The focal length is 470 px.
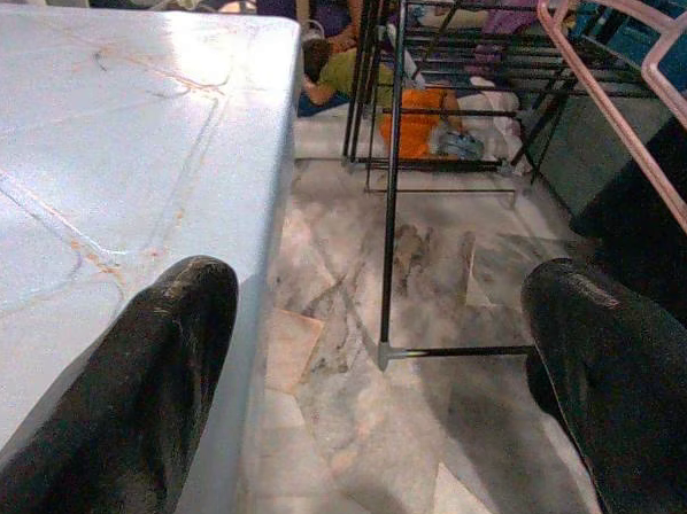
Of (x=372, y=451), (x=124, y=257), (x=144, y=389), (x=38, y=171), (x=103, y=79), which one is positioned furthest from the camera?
(x=372, y=451)

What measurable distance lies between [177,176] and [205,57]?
152 mm

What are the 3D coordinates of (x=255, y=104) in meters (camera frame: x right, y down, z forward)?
(-0.046, -0.080, 0.245)

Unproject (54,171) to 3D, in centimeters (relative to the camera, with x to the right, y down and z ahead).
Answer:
(-10.9, -3.2, 17.7)

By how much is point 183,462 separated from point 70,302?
7.2 cm

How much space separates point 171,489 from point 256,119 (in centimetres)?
19.0

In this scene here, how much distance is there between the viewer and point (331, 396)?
93.2 centimetres

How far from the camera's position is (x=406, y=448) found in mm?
865

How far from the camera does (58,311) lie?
0.124 m

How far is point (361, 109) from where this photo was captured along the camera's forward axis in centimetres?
132.5

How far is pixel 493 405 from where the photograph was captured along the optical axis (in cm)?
94.1

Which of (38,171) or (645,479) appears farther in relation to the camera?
(38,171)

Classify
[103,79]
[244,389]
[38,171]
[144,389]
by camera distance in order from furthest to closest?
[103,79] → [38,171] → [244,389] → [144,389]

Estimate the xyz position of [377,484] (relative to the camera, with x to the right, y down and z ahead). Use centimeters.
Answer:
(5.9, 39.7, 81.4)

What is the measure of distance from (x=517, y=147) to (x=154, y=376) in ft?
5.514

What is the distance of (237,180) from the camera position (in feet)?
0.599

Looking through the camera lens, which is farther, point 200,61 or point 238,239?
point 200,61

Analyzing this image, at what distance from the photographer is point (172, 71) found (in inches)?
10.88

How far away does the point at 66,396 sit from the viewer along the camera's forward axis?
59mm

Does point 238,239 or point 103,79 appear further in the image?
point 103,79

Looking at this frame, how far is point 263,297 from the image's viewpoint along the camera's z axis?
5.37 inches

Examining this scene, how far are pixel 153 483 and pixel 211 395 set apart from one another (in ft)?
0.084
